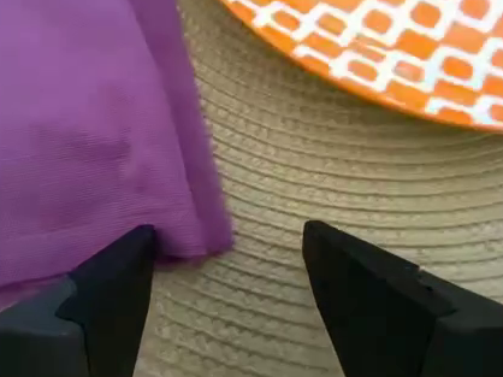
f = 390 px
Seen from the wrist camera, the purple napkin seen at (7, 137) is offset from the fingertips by 6.8 centimeters left.
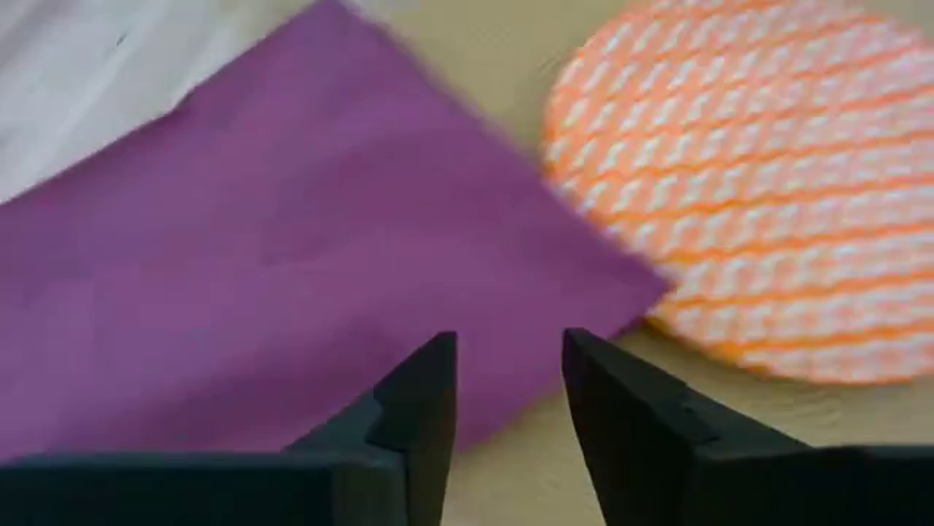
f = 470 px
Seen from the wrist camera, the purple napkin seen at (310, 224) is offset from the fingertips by 8.6 centimeters left.
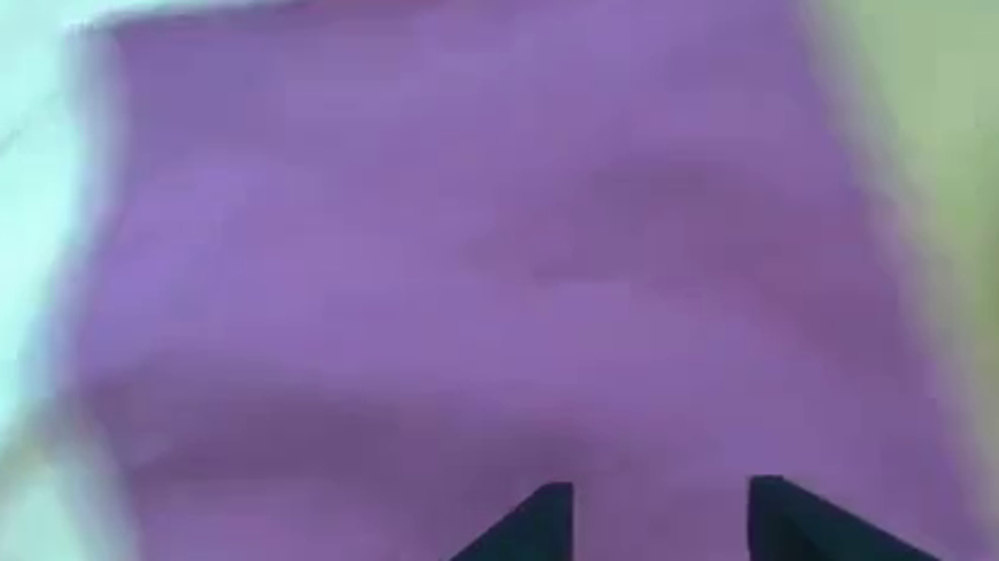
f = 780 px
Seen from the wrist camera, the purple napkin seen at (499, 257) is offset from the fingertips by 4.1 centimeters left.
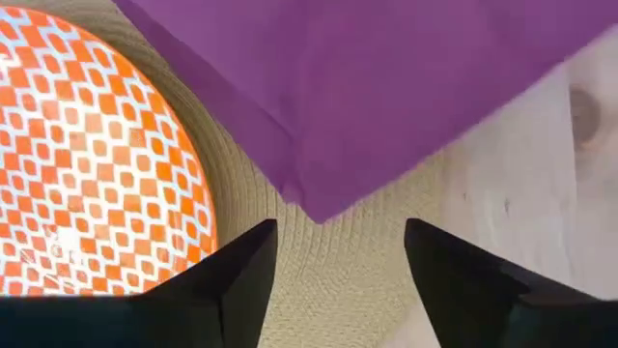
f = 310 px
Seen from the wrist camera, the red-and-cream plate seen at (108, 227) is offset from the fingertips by 13.6 centimeters left.
